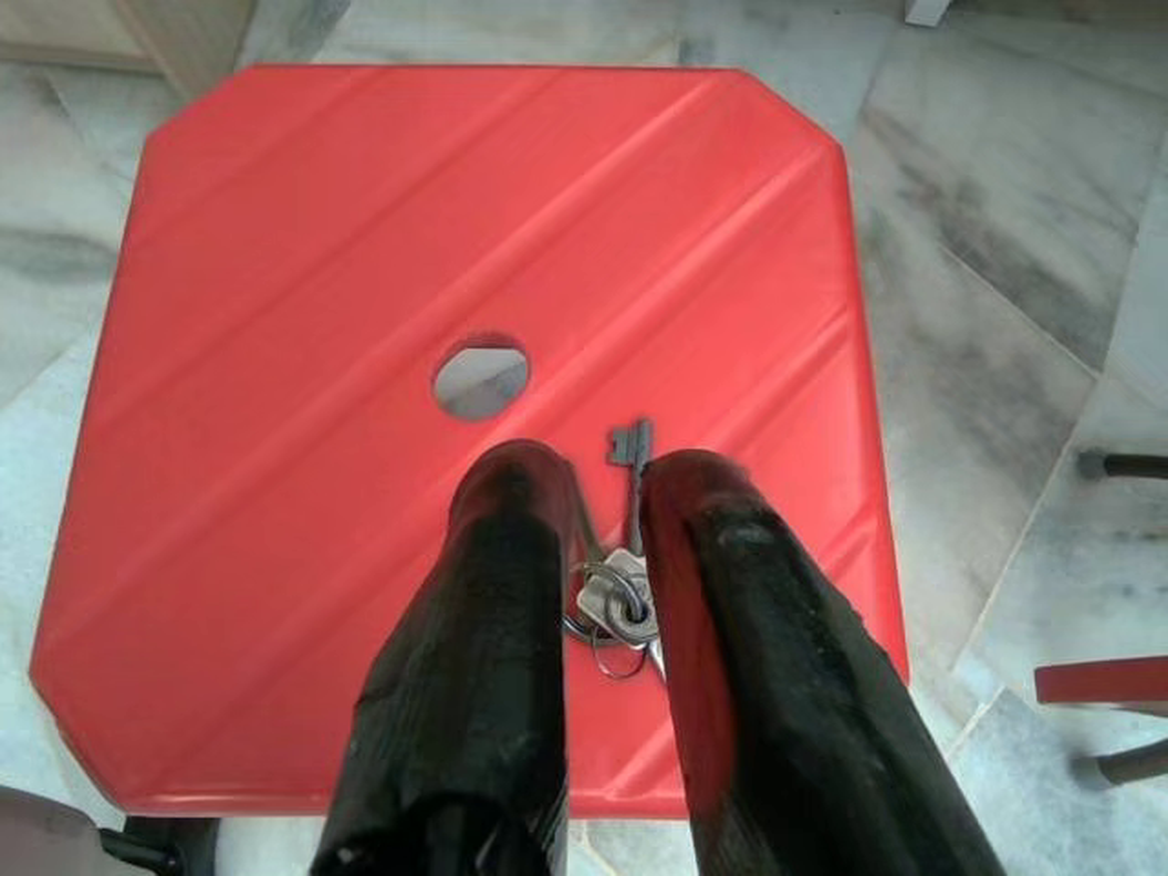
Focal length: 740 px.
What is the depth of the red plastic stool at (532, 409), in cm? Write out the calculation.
Real size ≈ 26.6 cm
Endpoints: (73, 467), (870, 367)
Size in pixels = √((870 − 73)² + (467 − 367)²) = 803 px
Distance from the camera = focal length × real size ÷ size in pixels = 740 × 26.6 ÷ 803 = 24.5 cm
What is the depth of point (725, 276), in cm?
25.9
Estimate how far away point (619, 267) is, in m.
0.260
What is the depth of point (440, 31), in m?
0.855
